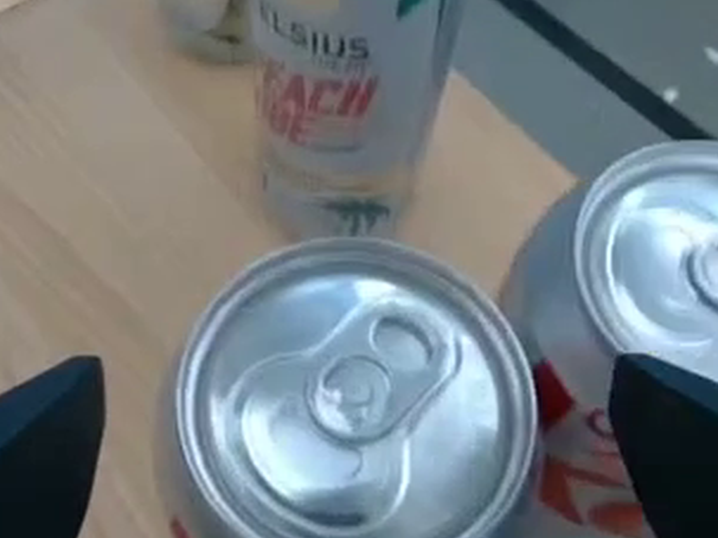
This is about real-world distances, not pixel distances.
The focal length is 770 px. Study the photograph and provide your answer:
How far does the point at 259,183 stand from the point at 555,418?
16.9 cm

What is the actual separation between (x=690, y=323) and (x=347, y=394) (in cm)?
5.7

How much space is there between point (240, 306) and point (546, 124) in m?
1.555

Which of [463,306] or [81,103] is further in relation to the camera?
[81,103]

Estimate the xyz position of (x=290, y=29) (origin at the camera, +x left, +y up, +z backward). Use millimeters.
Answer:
(17, 58, -186)

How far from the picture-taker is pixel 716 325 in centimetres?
13.0

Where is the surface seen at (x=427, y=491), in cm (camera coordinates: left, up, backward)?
(-1.0, -3.2, -11.4)

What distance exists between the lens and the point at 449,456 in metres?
0.117

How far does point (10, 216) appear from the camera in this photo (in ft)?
0.875

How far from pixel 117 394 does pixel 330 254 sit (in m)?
0.135

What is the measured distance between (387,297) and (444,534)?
0.040 m

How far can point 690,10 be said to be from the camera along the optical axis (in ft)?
5.893

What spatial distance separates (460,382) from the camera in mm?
124

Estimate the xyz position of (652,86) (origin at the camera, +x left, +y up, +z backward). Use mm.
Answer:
(-616, 387, -1675)

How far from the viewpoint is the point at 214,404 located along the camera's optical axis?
0.398 ft

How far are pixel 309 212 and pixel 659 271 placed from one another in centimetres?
13.7

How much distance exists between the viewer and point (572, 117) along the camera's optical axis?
1.618 m

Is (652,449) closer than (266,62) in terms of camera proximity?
Yes

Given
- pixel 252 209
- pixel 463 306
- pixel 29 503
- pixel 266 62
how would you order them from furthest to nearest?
pixel 252 209 > pixel 266 62 > pixel 463 306 > pixel 29 503

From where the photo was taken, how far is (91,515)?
361 millimetres

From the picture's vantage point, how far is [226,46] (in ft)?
0.975

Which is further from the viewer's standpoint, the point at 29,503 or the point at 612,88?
the point at 612,88

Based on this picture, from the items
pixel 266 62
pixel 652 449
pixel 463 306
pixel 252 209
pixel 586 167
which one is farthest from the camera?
pixel 586 167
